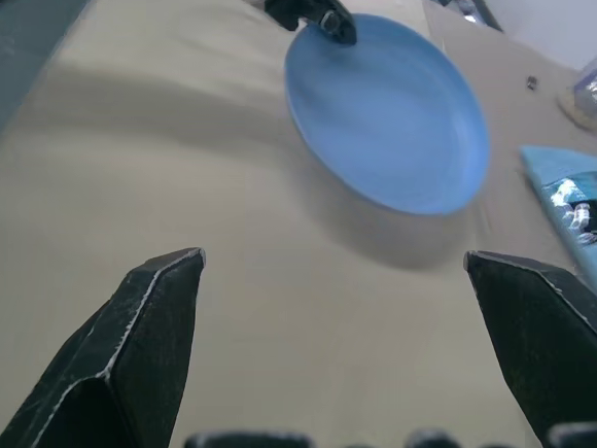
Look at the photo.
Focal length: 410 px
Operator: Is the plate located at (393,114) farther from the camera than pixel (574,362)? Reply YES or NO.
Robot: YES.
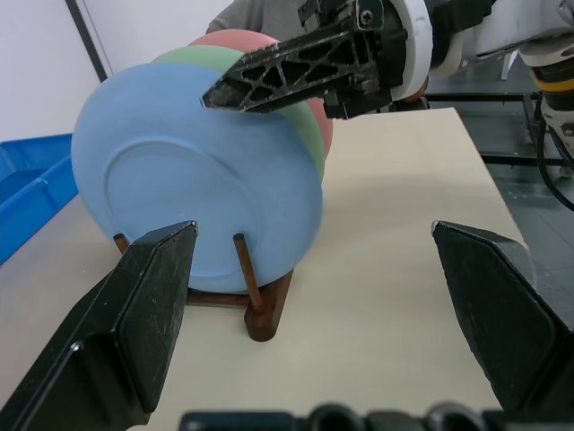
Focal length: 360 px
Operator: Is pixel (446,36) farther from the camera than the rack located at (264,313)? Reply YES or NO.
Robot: NO.
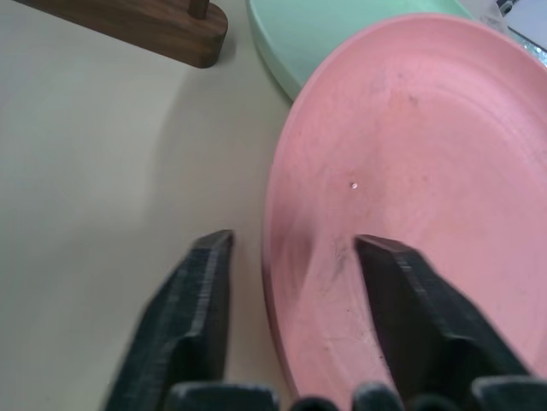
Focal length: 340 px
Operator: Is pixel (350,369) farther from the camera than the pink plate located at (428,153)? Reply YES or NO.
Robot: NO.
